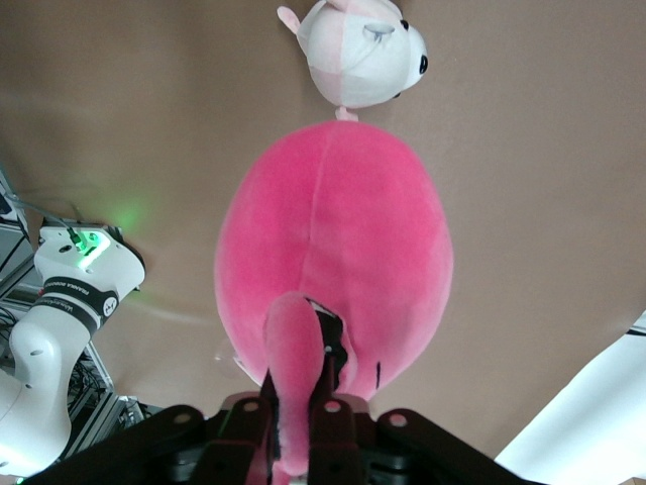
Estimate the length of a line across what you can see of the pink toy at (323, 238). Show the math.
Actual span ≈ 13.1 cm
Opposite edges: (290, 134), (374, 393)
Apparent span = sqrt((374 - 290)^2 + (393 - 134)^2) = 272 px
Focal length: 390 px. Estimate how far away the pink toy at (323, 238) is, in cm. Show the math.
Depth = focal length * actual span / apparent span = 390 * 13.1 / 272 = 18.8 cm
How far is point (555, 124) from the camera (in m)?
0.488
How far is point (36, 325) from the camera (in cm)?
55.8
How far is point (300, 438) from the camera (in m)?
0.122
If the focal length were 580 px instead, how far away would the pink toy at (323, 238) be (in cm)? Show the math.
Depth = focal length * actual span / apparent span = 580 * 13.1 / 272 = 27.9 cm
